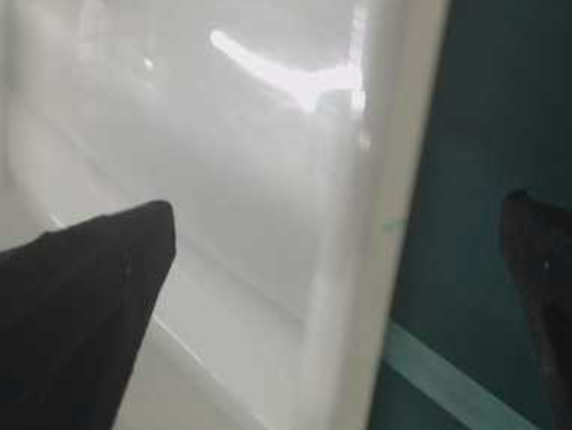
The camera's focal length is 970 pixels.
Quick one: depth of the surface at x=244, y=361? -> Around 282 mm.
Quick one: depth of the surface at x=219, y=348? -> Around 292 mm.
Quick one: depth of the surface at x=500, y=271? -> Around 200 mm.
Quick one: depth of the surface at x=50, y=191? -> Around 376 mm.
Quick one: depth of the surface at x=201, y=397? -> Around 299 mm.
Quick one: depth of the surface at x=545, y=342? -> Around 141 mm.
